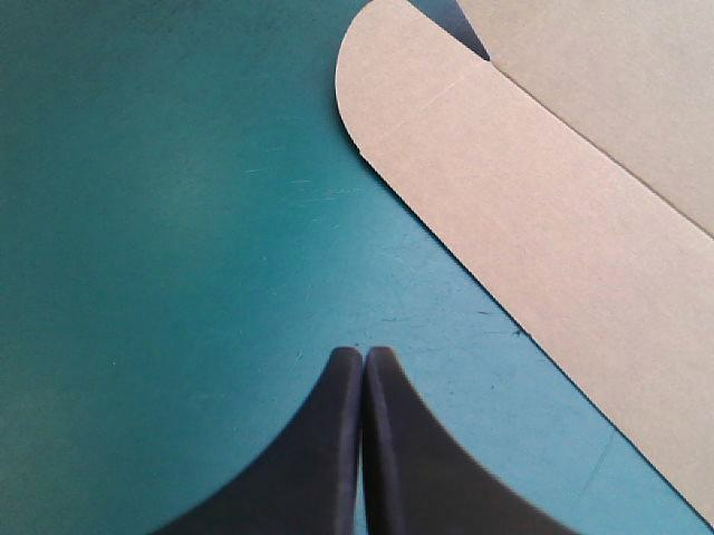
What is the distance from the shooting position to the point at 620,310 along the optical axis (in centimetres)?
27.8

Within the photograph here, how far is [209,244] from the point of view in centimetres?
29.9

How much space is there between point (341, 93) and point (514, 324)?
7.23 inches

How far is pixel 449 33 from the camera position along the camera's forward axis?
0.390 meters

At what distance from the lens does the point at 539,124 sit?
13.59 inches

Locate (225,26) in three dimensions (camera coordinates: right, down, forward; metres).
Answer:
(-0.092, -0.154, 0.395)

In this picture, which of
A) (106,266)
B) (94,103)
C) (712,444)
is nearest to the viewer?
(712,444)

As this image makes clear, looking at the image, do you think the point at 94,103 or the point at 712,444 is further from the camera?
the point at 94,103

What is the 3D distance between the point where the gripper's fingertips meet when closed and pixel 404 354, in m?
0.147

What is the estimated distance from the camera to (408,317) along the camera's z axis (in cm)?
27.6

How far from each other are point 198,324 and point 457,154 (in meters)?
0.178

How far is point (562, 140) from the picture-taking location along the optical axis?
33.8cm

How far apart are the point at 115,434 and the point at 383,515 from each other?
21.7cm

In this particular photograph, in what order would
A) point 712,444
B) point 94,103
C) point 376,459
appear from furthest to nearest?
point 94,103
point 712,444
point 376,459

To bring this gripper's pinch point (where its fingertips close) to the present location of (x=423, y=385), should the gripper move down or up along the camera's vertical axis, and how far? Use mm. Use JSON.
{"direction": "down", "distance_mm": 35}

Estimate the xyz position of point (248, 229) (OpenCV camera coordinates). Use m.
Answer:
(-0.059, -0.007, 0.304)

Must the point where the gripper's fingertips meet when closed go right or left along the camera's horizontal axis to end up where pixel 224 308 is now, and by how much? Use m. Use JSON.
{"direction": "left", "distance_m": 0.068}

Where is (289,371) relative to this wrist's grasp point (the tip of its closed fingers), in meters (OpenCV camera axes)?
(-0.033, 0.030, 0.139)

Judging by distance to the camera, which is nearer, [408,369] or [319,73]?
[408,369]

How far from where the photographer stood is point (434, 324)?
274mm

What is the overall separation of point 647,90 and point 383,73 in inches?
6.75

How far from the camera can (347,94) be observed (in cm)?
35.8

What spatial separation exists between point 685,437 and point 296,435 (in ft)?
0.759

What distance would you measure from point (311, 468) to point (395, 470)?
11mm

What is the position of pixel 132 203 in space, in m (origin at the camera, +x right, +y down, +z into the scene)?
(-0.127, -0.022, 0.314)

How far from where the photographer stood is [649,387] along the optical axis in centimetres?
25.7

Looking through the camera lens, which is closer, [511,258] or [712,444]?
[712,444]
